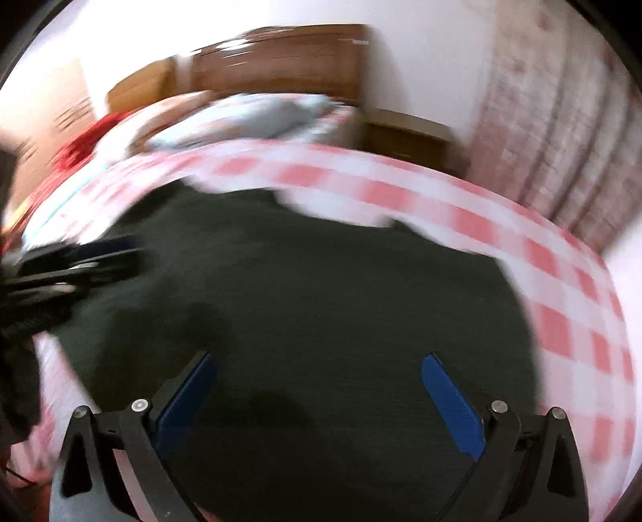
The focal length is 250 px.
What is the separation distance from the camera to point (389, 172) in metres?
0.319

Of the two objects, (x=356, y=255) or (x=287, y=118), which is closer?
(x=356, y=255)

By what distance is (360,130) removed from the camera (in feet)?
4.262

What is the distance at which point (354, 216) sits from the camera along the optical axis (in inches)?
10.08

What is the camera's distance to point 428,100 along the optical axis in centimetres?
113.3

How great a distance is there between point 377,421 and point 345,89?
168.6 centimetres

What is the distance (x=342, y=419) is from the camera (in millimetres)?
113

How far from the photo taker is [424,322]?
0.491 ft

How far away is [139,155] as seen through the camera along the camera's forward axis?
1.579ft

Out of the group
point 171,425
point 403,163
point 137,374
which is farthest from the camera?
point 403,163

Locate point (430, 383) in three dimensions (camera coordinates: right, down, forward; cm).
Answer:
(5.1, 4.7, 9.8)

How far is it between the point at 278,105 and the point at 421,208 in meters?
0.965

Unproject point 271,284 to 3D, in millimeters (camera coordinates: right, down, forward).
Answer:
(-34, 3, 172)

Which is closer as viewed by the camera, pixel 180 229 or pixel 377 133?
pixel 180 229

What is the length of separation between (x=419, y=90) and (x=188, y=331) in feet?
5.604

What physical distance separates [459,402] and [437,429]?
0.164 feet

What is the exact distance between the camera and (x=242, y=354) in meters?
0.138

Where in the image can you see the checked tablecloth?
[561,321]
